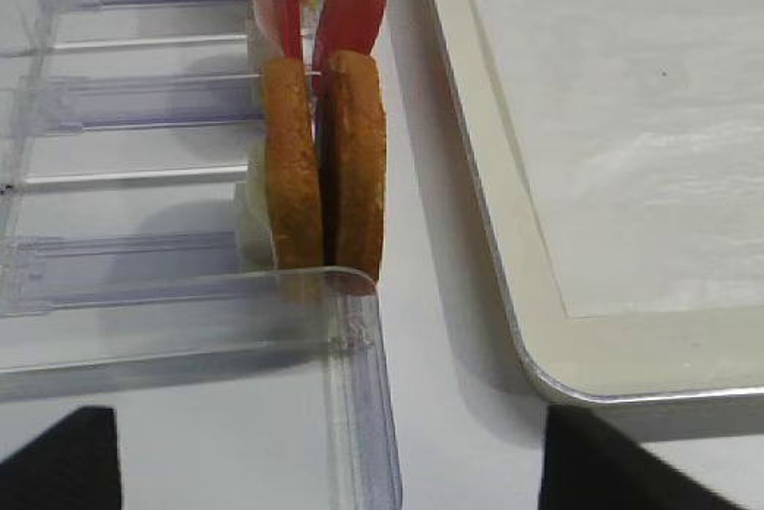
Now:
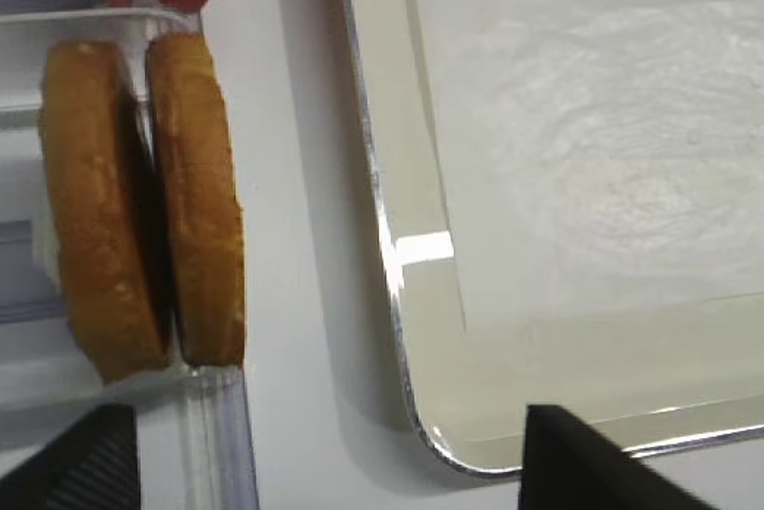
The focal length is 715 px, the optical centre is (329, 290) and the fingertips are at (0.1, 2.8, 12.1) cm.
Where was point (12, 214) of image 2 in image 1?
[214, 228]
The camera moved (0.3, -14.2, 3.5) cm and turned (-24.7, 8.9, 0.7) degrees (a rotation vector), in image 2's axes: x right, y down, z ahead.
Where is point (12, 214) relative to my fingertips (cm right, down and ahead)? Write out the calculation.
Same point in image 1: (214, 228)
Lens distortion: small
Corrected for the turn = (214, 228) rotated by (24.7, -8.9, -0.7) degrees = (64, -126)
Parallax in y = -126 - 214 = -340 px
Pixels from centre = -126 - 290 = -416 px
Depth = (focal length * move down - pixels from centre * move ahead) / parallax = (715 * (-14.2) - (-416) * 3.5) / (-340) = (-10153 - (-1456)) / (-340) = -8697 / (-340) = 25.6 cm
Right of the camera = (x - centre x) * depth / focal length = (12 - 329) * 25.6 / 715 = -11.3 cm
Down from the camera = (y - centre y) * depth / focal length = (214 - 290) * 25.6 / 715 = -2.7 cm
From the fingertips = (right, down, depth) - fingertips = (-11.3, -2.7, 25.6) - (0.1, 2.8, 12.1) = (-11.4, -5.5, 13.5) cm
Would closing now pinch that exact spot? no
